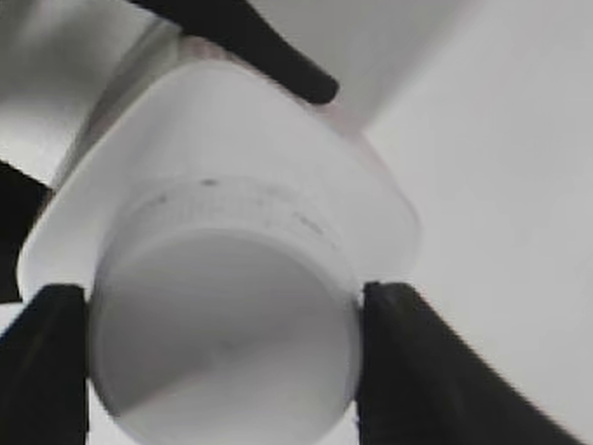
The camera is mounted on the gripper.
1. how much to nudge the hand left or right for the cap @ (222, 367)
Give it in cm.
0.1 centimeters left
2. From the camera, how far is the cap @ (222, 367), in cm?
11.2 centimeters
